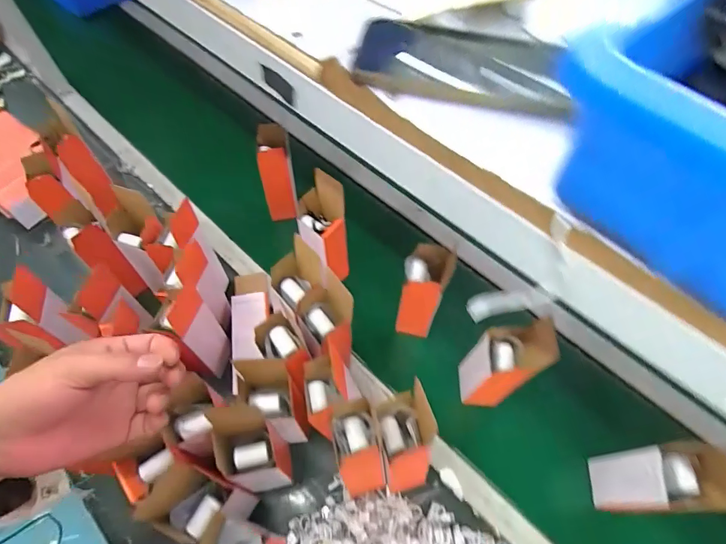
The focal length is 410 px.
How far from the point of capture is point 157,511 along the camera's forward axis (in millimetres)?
481

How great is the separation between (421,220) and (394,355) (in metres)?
0.35

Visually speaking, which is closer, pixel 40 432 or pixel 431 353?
pixel 40 432

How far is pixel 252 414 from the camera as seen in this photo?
49.2 cm

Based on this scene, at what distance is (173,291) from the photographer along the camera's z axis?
608mm

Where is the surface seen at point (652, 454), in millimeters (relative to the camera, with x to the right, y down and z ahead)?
(370, 233, 528)

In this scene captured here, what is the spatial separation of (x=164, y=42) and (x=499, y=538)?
1544mm

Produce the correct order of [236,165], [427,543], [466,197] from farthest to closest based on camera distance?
[236,165]
[427,543]
[466,197]

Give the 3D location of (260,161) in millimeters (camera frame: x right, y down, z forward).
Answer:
(-193, -208, 778)

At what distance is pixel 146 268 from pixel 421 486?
562 millimetres

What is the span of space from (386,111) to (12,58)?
1380 mm

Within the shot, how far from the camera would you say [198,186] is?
1.33 meters

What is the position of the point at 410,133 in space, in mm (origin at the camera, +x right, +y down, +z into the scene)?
(31, -90, 268)

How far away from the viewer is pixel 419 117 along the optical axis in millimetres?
302

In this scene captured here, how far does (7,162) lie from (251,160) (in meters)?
0.55

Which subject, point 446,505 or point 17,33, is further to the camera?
point 17,33

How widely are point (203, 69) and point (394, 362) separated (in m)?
0.99

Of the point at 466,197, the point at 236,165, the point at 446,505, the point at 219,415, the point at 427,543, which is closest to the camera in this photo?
the point at 466,197

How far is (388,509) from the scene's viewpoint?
60.7 centimetres

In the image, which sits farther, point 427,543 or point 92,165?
point 92,165

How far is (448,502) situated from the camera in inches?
24.89

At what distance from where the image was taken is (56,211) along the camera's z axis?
675 millimetres

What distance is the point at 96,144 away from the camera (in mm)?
1014
